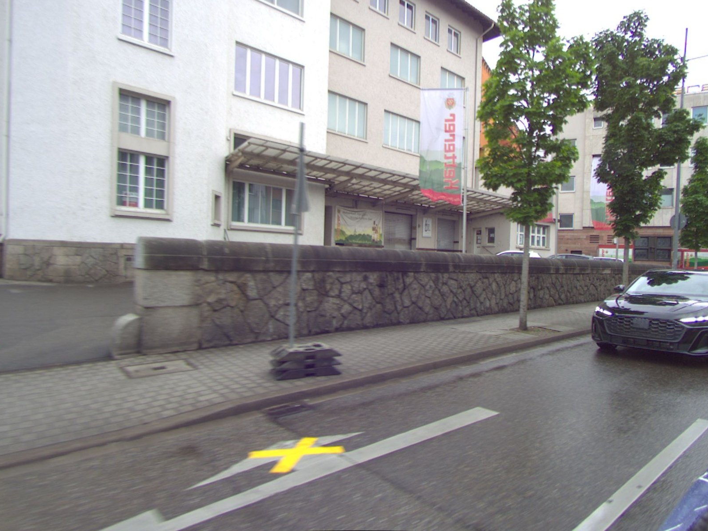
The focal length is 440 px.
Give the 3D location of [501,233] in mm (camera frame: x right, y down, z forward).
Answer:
(10083, -2092, 29808)

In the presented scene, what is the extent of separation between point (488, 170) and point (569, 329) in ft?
11.9

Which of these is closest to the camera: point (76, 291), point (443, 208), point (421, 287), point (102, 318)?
point (102, 318)

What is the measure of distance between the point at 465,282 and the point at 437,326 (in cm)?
217

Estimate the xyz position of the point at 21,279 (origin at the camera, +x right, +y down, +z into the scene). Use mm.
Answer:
(-9916, 403, 13272)

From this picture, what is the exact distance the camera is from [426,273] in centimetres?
991

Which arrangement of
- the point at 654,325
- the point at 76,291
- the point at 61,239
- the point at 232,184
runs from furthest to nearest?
the point at 232,184
the point at 61,239
the point at 76,291
the point at 654,325

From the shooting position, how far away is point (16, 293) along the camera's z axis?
10569 mm

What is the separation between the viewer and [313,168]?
1910 centimetres

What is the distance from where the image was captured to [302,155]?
5381mm

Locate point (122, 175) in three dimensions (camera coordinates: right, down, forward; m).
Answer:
(-7.72, -2.89, 14.73)

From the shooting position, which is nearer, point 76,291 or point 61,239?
point 76,291

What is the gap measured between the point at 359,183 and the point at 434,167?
11185 mm

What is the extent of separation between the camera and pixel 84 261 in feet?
44.3

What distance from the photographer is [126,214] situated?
1428 centimetres

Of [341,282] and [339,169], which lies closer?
[341,282]

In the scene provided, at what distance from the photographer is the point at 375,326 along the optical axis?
887 centimetres

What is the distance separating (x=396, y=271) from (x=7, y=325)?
22.6 feet

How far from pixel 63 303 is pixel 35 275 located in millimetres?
5041

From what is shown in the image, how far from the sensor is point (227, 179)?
18420 millimetres

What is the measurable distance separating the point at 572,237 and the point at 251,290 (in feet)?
134

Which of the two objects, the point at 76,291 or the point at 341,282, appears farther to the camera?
the point at 76,291

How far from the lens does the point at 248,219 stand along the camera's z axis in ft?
65.0
